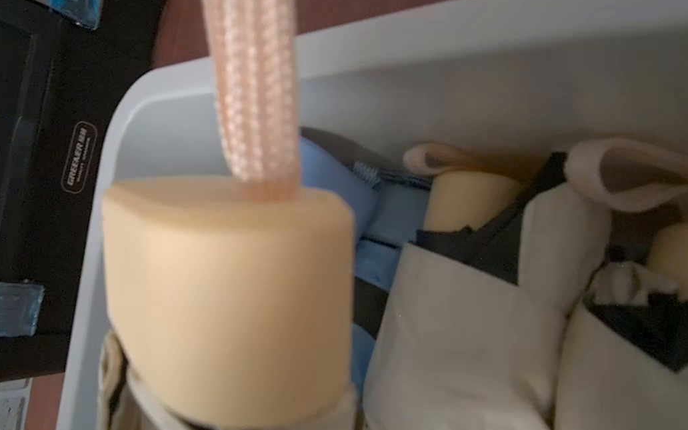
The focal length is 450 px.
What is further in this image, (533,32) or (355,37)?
(355,37)

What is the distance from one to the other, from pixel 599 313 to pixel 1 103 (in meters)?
0.377

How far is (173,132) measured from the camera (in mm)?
168

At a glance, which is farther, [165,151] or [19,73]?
[19,73]

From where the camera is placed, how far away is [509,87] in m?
0.115

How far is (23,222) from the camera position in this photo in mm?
319

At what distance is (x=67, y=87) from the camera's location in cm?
33.6

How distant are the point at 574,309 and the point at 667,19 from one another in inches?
2.98

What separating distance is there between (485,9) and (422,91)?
0.079 feet

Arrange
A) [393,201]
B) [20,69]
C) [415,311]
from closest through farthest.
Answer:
[415,311], [393,201], [20,69]

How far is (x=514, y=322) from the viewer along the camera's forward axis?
0.449 feet

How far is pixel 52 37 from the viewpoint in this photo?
319 millimetres

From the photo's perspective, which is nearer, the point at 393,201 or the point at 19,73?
the point at 393,201

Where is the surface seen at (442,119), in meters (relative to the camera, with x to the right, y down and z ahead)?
(0.025, -0.024, 0.137)

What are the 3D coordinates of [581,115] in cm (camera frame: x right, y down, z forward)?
(5.2, -2.1, 12.3)

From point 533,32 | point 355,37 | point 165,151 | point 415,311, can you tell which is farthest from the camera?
point 165,151

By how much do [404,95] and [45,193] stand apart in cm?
33.4

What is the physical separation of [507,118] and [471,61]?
0.097 feet

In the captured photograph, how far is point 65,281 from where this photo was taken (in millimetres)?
359

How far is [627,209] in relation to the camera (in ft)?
0.452

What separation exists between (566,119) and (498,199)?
0.095ft

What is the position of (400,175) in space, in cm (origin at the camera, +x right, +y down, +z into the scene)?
(1.9, -1.4, 18.6)

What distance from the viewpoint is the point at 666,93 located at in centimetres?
11.0
